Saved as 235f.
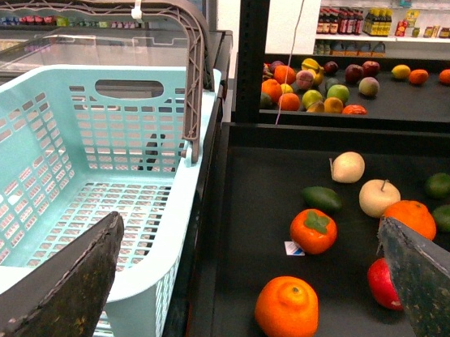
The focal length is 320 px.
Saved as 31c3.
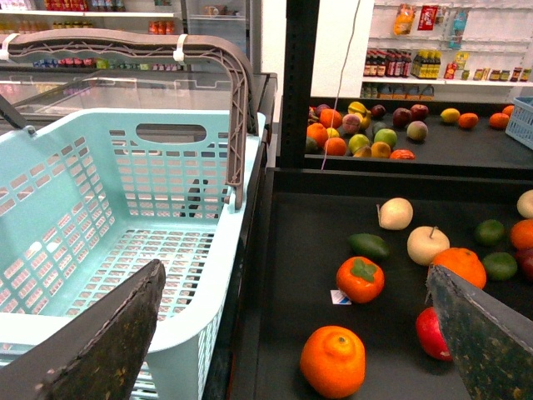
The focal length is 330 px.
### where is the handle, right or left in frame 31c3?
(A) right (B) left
B

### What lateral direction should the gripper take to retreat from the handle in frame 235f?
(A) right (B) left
A

